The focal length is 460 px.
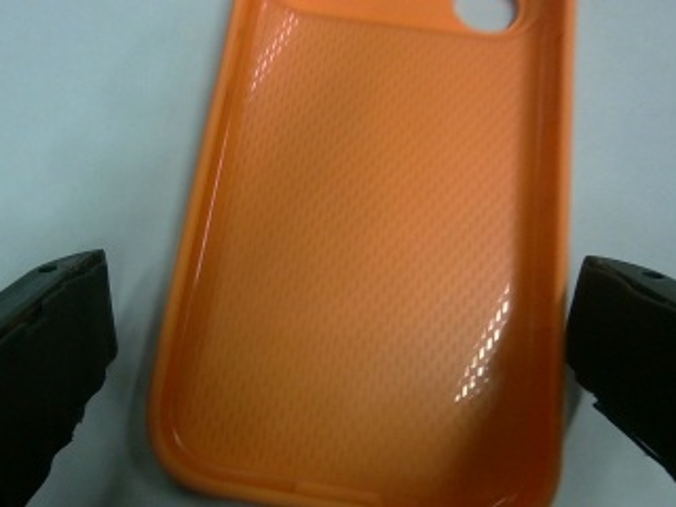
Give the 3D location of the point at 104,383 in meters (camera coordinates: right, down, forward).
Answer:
(-0.048, 0.027, 0.089)

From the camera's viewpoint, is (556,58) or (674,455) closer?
(674,455)

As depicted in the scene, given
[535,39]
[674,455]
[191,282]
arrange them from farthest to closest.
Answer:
1. [535,39]
2. [191,282]
3. [674,455]

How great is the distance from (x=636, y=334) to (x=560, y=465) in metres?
0.034

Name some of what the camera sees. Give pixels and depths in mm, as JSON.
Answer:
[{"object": "orange case", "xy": [377, 263], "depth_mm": 99}]

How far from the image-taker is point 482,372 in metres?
0.095

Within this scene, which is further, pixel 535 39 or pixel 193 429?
pixel 535 39

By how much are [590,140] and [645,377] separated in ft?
0.204

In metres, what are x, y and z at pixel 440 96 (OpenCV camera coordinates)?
(0.024, -0.037, 0.110)

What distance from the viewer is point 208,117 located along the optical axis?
4.17 inches

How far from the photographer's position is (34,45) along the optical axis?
0.351ft

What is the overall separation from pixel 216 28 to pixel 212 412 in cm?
9.1

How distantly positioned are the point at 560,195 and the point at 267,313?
0.067 meters

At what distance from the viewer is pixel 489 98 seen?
11.2 centimetres

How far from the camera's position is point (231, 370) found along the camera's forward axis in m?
0.091

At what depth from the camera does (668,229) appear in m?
0.109

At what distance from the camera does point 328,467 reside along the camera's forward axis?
0.089 metres

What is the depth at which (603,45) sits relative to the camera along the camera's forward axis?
12.0 cm
